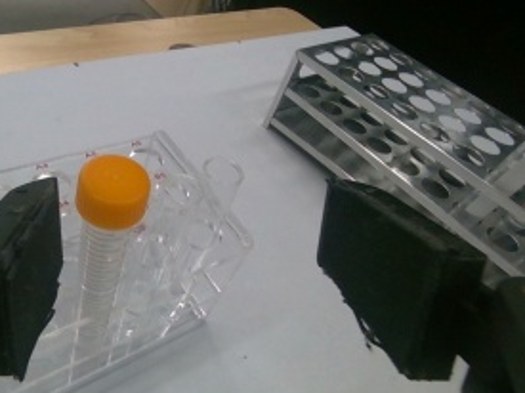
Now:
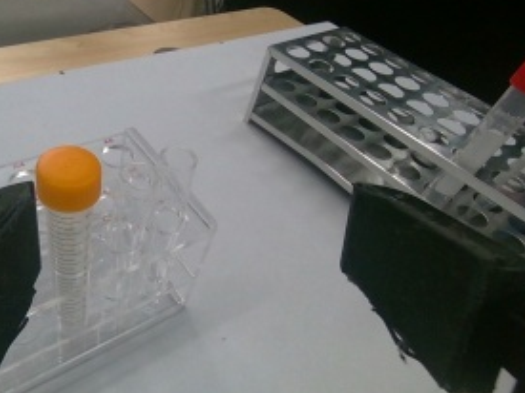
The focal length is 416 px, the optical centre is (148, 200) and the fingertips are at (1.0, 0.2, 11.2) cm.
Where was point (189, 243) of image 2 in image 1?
[223, 260]
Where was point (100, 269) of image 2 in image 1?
[125, 283]
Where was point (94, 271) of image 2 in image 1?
[123, 287]
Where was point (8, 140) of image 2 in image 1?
[21, 133]
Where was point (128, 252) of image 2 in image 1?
[156, 266]
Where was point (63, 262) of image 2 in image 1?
[91, 277]
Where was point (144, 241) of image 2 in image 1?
[173, 255]
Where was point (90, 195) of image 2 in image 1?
[137, 212]
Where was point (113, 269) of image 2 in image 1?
[138, 283]
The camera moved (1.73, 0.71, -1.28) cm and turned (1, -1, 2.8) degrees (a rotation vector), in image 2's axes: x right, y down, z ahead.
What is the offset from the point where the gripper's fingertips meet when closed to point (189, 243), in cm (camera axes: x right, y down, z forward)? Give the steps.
In image 1: (223, 260)
Lens distortion: small
With the camera's turn undone = (223, 260) rotated by (-1, 1, -2.8) degrees = (234, 264)
Disparity in x = 234 − 189 = 45 px
Pixels from centre = 234 − 148 = 86 px
Depth = (focal length × move right − pixels from centre × move ahead) / disparity = (416 × 1.73 − 86 × (-1.28)) / 45 = (719.68 − (-110.08)) / 45 = 829.76 / 45 = 18.4 cm
Right of the camera = (x − centre x) × depth / focal length = (189 − 148) × 18.4 / 416 = 1.8 cm
Down from the camera = (y − centre y) × depth / focal length = (243 − 200) × 18.4 / 416 = 1.9 cm
From the fingertips = (right, down, depth) − fingertips = (1.8, 1.9, 18.4) − (1.0, 0.2, 11.2) = (0.8, 1.7, 7.2) cm
Between the fingers? no
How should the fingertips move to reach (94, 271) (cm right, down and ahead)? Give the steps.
In image 1: (123, 287)
Lens distortion: small
With the camera's turn undone = (123, 287) rotated by (-1, 1, -2.8) degrees = (135, 295)
Disparity in x = 135 − 94 = 41 px
Pixels from centre = 135 − 148 = -13 px
Depth = (focal length × move right − pixels from centre × move ahead) / disparity = (416 × 1.73 − (-13) × (-1.28)) / 41 = (719.68 − 16.64) / 41 = 703.04 / 41 = 17.1 cm
Right of the camera = (x − centre x) × depth / focal length = (94 − 148) × 17.1 / 416 = -2.2 cm
Down from the camera = (y − centre y) × depth / focal length = (271 − 200) × 17.1 / 416 = 2.9 cm
From the fingertips = (right, down, depth) − fingertips = (-2.2, 2.9, 17.1) − (1.0, 0.2, 11.2) = (-3.2, 2.7, 5.9) cm
Between the fingers? no
